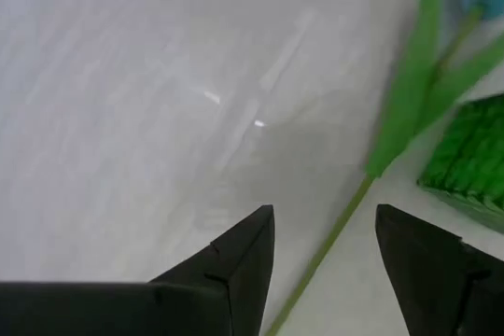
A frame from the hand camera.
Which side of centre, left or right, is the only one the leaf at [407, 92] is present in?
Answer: Right.
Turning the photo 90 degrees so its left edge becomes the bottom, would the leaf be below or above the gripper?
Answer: Above.
